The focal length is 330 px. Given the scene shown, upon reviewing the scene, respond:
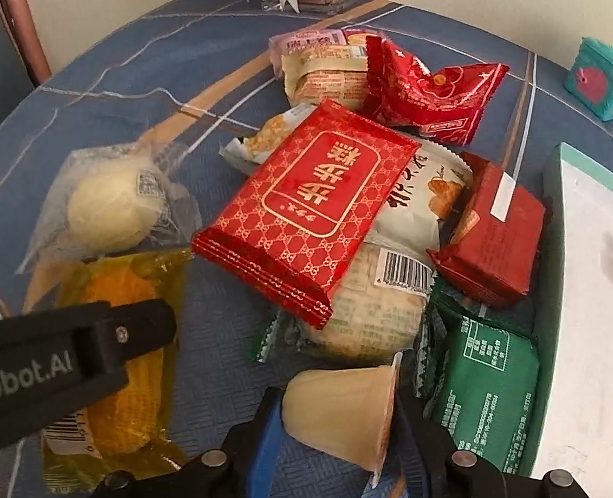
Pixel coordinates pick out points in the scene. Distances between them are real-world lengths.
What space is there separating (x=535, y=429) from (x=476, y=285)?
0.223 ft

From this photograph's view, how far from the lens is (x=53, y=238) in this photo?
0.14 metres

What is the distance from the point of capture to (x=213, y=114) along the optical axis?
0.746 feet

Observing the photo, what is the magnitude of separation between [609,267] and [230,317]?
0.745 ft

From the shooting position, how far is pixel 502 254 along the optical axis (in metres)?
0.13

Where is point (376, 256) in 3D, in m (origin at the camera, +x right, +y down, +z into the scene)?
(0.029, 0.003, 0.135)

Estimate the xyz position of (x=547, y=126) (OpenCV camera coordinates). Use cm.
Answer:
(20.1, -11.8, 22.0)

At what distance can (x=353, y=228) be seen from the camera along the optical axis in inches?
5.01

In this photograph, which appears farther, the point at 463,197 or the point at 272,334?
the point at 463,197

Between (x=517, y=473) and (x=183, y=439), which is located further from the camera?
(x=183, y=439)

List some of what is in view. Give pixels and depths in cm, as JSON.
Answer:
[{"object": "yellow snack", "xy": [137, 405], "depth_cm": 9.1}, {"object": "tray wall", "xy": [549, 251], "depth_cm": 13.7}, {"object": "large red packet", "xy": [312, 207], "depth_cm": 13.0}]

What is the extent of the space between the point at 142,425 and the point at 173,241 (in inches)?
3.86

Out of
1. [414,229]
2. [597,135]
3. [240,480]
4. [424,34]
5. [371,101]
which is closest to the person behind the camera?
[240,480]

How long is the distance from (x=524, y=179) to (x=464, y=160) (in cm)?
5.6

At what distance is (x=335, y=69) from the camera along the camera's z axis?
7.48 inches

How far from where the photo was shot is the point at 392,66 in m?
0.16

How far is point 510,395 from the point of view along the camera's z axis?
0.10m

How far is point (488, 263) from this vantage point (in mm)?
127
